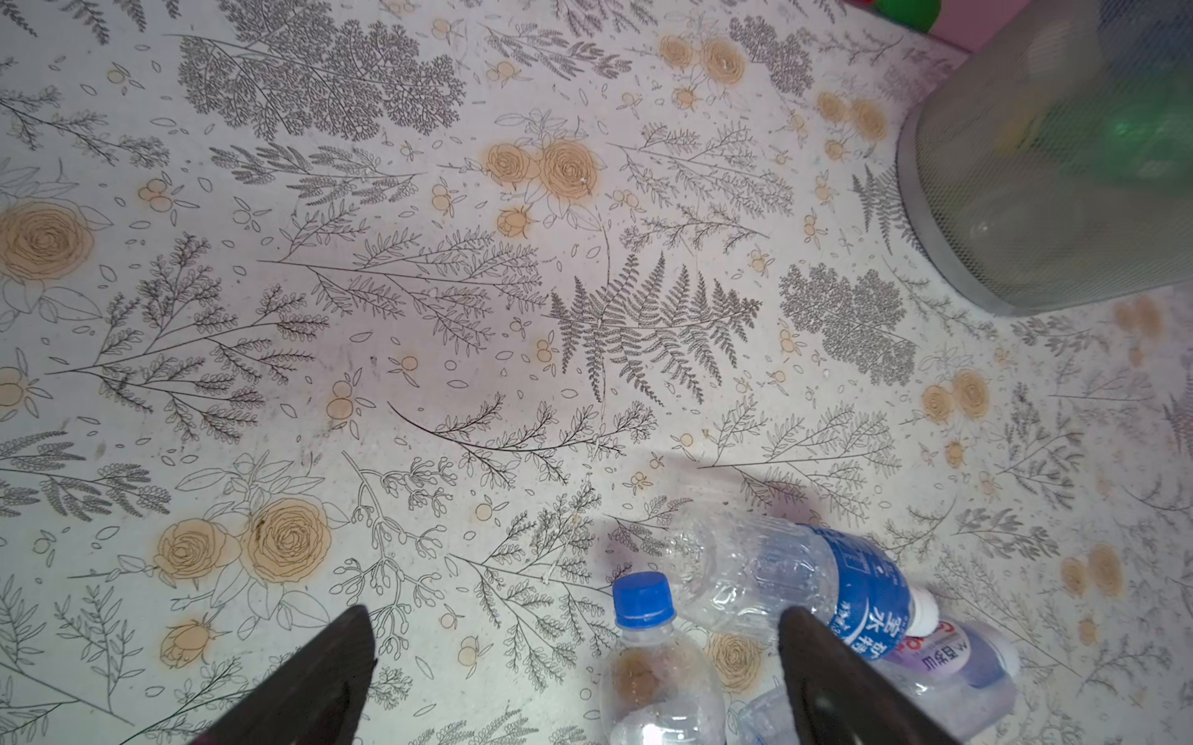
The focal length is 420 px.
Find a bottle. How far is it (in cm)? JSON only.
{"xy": [747, 565], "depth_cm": 21.3}
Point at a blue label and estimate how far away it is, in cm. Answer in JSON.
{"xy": [872, 616], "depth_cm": 21.1}
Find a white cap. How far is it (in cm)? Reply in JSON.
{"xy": [926, 614], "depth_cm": 23.9}
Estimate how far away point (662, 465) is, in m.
0.263
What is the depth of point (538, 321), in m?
0.260
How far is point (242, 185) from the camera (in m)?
0.233
